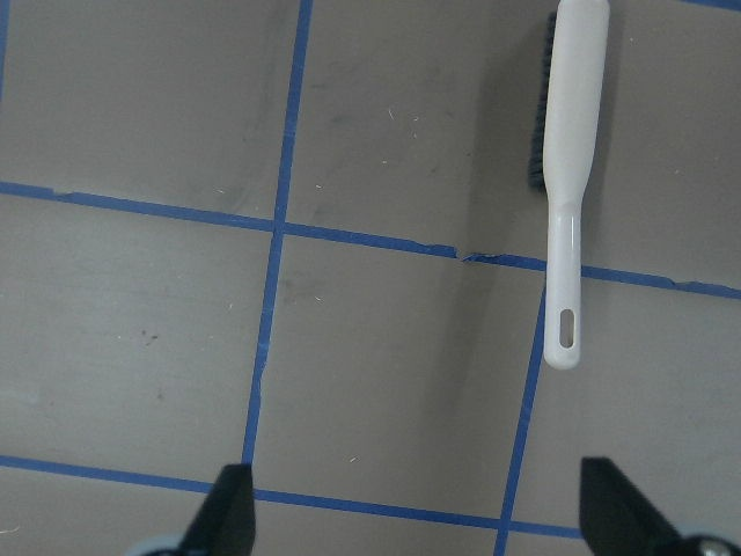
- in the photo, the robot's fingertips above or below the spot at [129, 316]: below
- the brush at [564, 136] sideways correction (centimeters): right by 13
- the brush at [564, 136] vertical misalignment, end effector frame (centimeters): up by 14
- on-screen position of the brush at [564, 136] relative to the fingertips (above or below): above
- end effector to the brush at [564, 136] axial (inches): 10
